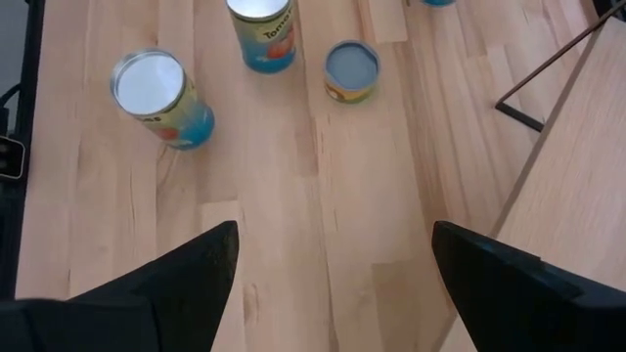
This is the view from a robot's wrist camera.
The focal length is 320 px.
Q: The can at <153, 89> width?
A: About 6.0 cm
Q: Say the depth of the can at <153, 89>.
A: About 28.7 cm
